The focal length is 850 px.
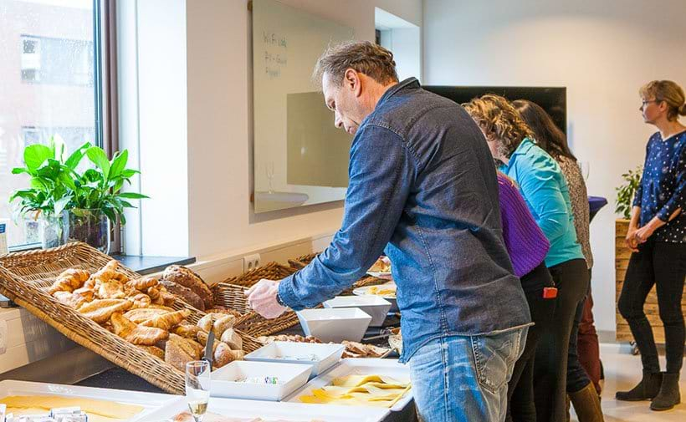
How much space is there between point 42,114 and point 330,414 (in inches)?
67.2

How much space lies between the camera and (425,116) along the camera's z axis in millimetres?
1751

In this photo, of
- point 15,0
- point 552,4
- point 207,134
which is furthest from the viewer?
point 552,4

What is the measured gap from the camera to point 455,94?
568 cm

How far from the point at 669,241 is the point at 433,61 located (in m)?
2.48

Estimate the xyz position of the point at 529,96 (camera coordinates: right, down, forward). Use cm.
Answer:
(128, -79, 582)

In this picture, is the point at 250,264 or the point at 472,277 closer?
the point at 472,277

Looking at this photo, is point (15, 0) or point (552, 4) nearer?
point (15, 0)

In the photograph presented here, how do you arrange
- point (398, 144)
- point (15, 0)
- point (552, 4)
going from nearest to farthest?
point (398, 144)
point (15, 0)
point (552, 4)

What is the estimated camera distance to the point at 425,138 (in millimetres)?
1729

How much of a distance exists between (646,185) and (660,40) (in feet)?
5.10

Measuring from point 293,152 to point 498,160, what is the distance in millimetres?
1179

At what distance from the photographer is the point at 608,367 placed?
536 centimetres

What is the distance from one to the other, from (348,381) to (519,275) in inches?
30.7

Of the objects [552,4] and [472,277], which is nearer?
[472,277]

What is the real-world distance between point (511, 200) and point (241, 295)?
0.96m

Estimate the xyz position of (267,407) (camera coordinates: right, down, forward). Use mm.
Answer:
(-167, 434, 1869)

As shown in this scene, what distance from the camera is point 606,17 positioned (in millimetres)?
5945

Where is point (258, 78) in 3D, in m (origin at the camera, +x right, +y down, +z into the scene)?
(-0.37, -0.57, 3.67)

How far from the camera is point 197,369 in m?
1.64

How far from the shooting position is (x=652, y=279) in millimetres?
4648

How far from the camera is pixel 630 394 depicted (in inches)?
184

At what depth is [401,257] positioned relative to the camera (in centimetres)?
180
